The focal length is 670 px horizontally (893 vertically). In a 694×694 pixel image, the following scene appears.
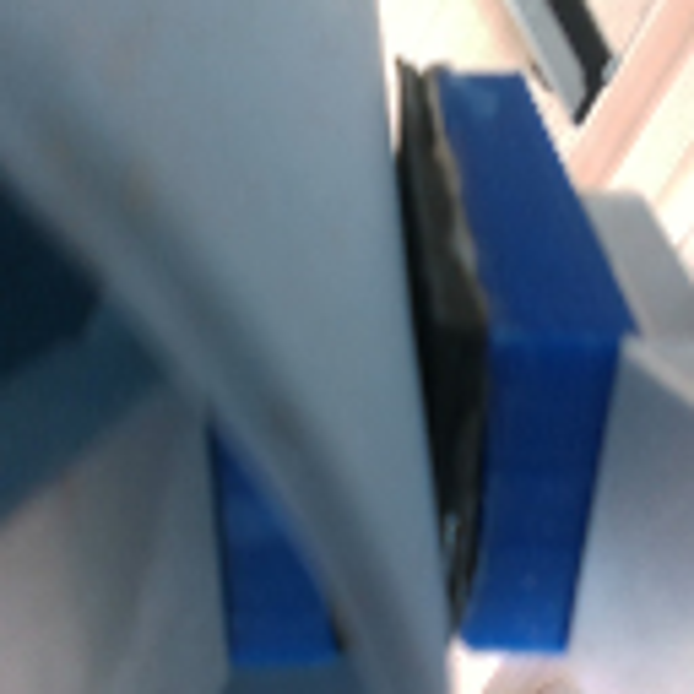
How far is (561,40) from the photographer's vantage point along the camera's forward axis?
373 millimetres

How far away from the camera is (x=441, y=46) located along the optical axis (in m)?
0.35

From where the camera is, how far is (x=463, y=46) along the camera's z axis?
35.8 cm

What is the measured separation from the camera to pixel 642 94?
1.309 feet

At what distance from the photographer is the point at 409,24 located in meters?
0.35

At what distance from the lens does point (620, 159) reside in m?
0.41

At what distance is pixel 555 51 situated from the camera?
1.226ft
